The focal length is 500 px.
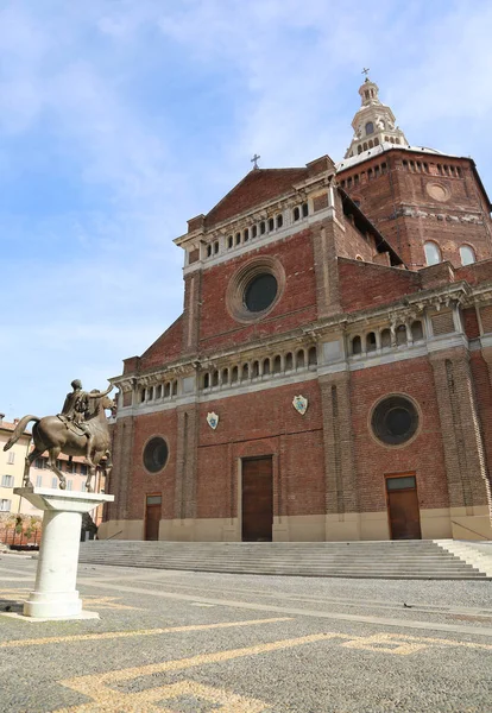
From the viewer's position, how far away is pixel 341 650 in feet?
16.7

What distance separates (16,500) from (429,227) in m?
40.2

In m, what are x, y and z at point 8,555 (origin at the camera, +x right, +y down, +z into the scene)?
(-13.10, 11.00, 27.84)

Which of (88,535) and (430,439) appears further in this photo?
(88,535)

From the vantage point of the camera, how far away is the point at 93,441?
920 centimetres

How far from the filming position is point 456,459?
19.0 m

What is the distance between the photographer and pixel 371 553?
16.9 m

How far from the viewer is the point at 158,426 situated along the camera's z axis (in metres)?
29.5

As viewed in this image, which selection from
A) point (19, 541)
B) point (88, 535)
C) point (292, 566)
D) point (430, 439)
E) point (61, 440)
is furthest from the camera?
point (19, 541)

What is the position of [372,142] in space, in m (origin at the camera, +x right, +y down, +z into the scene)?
(12.06, -20.44, 48.00)

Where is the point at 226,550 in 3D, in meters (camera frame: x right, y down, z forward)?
(-0.80, 7.90, 20.48)

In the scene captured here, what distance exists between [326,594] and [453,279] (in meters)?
15.7

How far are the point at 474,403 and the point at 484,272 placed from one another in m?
5.80

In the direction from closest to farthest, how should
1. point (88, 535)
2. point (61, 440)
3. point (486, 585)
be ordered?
point (61, 440), point (486, 585), point (88, 535)

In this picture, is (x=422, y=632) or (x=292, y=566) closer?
(x=422, y=632)

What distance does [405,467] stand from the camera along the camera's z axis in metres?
20.5

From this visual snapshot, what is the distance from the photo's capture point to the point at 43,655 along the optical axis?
4.59 meters

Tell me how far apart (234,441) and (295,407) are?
4.11 meters

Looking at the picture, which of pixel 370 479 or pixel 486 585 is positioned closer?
pixel 486 585

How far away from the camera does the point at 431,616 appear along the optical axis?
7793 millimetres

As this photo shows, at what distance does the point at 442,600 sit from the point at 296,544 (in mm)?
10260

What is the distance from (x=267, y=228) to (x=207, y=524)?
16.6 m

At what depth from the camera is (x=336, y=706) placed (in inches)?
133
